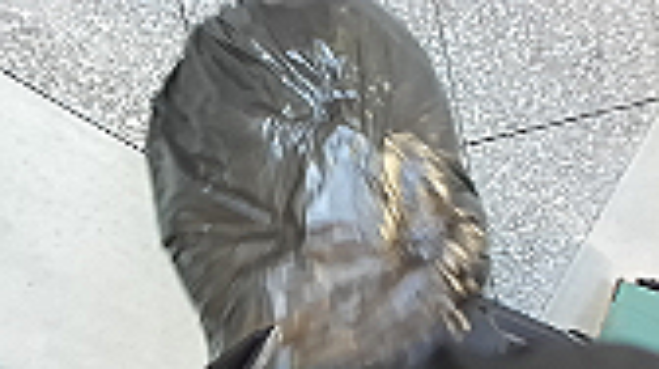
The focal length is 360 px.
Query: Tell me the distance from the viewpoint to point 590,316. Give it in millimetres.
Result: 914 millimetres
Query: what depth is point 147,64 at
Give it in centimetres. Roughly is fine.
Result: 75 centimetres
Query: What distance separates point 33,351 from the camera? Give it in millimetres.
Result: 719 millimetres
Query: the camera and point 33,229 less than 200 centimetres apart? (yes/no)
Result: yes
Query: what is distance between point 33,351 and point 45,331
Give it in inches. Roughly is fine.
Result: 2 inches
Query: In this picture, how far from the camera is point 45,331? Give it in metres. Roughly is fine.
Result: 0.72 metres
